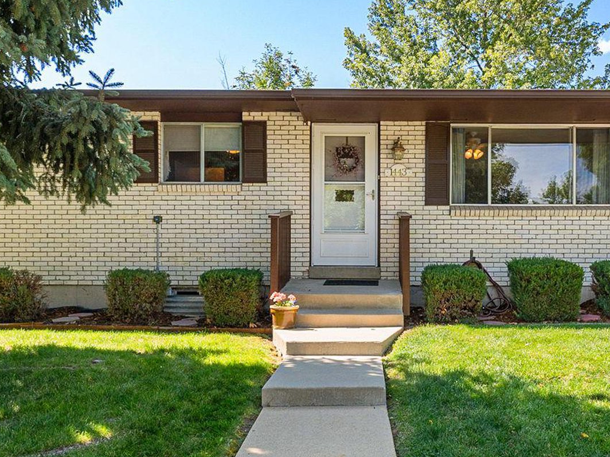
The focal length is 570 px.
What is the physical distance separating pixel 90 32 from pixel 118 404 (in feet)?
10.4

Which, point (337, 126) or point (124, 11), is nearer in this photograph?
point (124, 11)

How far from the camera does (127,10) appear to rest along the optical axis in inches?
205

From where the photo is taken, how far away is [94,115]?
4366 millimetres

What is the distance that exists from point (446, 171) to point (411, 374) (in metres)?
4.43

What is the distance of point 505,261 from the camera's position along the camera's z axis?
8070 mm

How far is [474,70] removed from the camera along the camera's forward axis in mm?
18384

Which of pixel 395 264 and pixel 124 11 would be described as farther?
pixel 395 264

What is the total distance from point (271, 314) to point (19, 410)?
3.18 meters

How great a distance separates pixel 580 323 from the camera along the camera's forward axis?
653 cm

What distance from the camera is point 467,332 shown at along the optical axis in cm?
598

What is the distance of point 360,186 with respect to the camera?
860cm

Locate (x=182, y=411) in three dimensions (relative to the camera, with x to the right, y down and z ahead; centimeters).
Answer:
(-80, 125, 389)

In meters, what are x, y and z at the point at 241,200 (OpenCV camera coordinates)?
(-0.86, -0.37, 8.63)

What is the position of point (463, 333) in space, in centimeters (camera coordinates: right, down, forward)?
(174, 115, 593)

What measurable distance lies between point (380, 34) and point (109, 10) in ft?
56.8

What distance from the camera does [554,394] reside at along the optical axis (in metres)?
3.79

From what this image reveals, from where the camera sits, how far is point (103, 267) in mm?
8696

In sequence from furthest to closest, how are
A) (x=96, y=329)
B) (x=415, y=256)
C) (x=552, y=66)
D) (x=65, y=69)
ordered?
(x=552, y=66) > (x=415, y=256) > (x=96, y=329) > (x=65, y=69)

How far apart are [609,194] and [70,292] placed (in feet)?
26.4

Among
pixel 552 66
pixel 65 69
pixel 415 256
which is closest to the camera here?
pixel 65 69

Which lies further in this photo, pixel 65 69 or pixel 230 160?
pixel 230 160

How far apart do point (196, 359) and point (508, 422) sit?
2.93 metres
